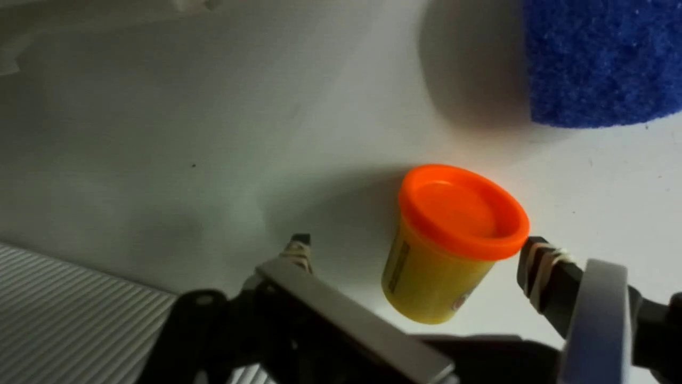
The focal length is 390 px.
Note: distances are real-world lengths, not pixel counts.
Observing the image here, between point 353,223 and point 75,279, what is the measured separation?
0.196 meters

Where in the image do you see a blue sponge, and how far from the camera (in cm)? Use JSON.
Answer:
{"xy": [602, 64], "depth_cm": 12.3}

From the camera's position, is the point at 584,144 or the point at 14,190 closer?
the point at 584,144

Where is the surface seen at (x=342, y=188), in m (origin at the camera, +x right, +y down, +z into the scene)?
(0.000, -0.003, 0.196)

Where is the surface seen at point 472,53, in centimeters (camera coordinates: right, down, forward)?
(5.1, -5.6, 15.5)

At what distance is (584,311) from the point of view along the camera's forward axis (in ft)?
0.316

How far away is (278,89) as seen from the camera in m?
0.182

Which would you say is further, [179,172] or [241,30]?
[179,172]

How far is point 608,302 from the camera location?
104 mm

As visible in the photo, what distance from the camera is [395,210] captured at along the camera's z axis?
19.3cm

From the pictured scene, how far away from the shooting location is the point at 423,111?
16.9cm

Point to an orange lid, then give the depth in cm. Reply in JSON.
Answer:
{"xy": [461, 210], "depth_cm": 15.4}

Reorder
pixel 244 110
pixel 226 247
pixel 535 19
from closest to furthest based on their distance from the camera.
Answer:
pixel 535 19
pixel 244 110
pixel 226 247

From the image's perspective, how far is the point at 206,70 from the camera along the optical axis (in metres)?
0.188

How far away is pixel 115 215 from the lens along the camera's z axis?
0.245 m

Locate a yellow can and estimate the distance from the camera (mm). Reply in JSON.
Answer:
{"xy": [434, 278], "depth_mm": 146}

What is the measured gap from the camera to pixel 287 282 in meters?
0.112

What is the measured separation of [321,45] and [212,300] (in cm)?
11.7

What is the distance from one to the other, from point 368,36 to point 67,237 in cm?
24.2

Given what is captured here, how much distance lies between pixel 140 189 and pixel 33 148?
0.074 m
